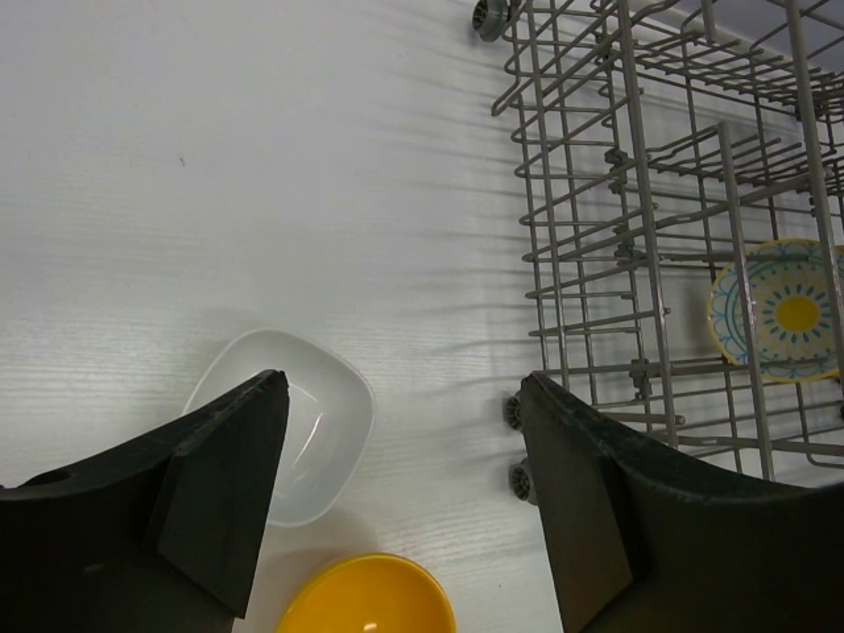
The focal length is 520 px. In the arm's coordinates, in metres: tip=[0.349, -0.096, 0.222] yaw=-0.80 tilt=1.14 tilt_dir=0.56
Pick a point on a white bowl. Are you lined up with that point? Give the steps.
White bowl: pixel (332, 401)
Spot straight below the gripper: (283, 410)
Error right in the image ≈ 0.029 m
Error up in the image ≈ 0.005 m
Image right, in the arm's axes = (cos(yaw), sin(yaw)) = (cos(-0.80), sin(-0.80)) = (0.697, -0.717)
Image up, in the arm's axes = (-sin(yaw), cos(yaw)) = (0.717, 0.697)
Move = error right * image right + error up * image up = 0.029 * (0.697, -0.717) + 0.005 * (0.717, 0.697) = (0.024, -0.017) m
Target = tip + move = (0.349, -0.096) + (0.024, -0.017) = (0.373, -0.113) m
Distance to move = sqrt(0.024^2 + (-0.017)^2) = 0.029 m
Lined up (within 0.02 m)? 0.029 >= 0.02, so no
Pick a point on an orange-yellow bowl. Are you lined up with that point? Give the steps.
Orange-yellow bowl: pixel (373, 592)
Spot straight below the gripper: (283, 410)
Error right in the image ≈ 0.055 m
Error up in the image ≈ -0.112 m
Image right, in the arm's axes = (cos(yaw), sin(yaw)) = (cos(-0.80), sin(-0.80)) = (0.697, -0.717)
Image up, in the arm's axes = (-sin(yaw), cos(yaw)) = (0.717, 0.697)
Move = error right * image right + error up * image up = 0.055 * (0.697, -0.717) + (-0.112) * (0.717, 0.697) = (-0.042, -0.117) m
Target = tip + move = (0.349, -0.096) + (-0.042, -0.117) = (0.307, -0.213) m
Distance to move = sqrt((-0.042)^2 + (-0.117)^2) = 0.124 m
Lined up (within 0.02 m)? 0.124 >= 0.02, so no
